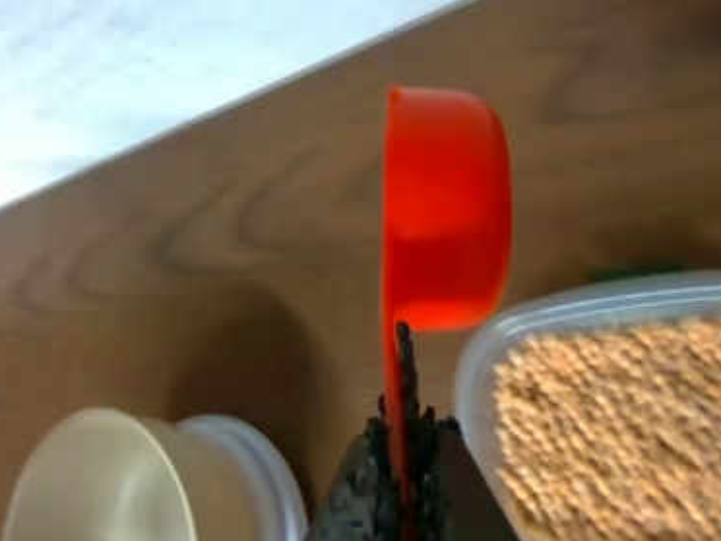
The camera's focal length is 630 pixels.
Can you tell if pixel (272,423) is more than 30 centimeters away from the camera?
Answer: yes
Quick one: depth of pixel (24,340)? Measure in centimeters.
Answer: about 60.4 centimeters
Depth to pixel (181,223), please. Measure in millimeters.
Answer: about 509 millimeters
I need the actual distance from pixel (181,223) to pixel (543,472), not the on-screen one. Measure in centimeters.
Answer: about 35.0 centimeters
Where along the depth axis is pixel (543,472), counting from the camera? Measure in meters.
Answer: about 0.269 meters
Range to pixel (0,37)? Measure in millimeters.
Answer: about 402 millimeters
